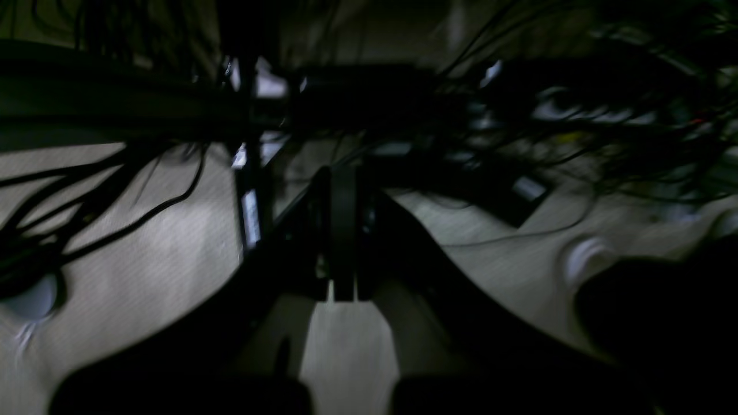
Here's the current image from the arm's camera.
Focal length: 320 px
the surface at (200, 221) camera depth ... 27.5 cm
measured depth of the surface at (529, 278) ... 27.7 cm
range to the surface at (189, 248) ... 28.1 cm
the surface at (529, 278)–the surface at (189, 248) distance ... 30.2 cm
